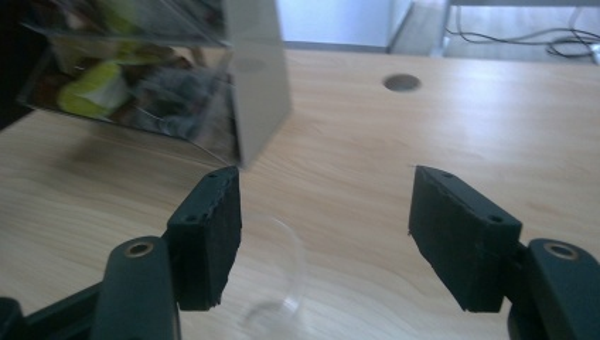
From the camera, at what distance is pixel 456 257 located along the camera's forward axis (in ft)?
0.254

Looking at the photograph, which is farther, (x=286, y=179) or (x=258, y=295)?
(x=286, y=179)

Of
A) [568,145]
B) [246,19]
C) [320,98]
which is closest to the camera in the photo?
[246,19]

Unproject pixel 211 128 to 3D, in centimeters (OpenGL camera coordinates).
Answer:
(-8.0, 3.9, -28.2)

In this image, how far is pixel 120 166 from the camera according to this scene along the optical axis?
367mm

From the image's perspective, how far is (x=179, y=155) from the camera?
369 mm

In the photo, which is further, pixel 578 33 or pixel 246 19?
pixel 578 33

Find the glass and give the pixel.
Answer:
(280, 276)

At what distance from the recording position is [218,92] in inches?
10.83

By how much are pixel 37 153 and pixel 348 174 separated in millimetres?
415

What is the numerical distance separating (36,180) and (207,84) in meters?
0.251

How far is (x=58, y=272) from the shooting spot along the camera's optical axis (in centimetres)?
27.0

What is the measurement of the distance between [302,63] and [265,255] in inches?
13.81

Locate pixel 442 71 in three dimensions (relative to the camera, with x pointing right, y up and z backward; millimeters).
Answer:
(203, 141, -433)

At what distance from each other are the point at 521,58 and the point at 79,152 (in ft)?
6.560

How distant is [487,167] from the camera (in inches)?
11.63

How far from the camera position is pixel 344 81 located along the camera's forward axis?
44.6 centimetres

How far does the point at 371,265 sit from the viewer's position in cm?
24.0
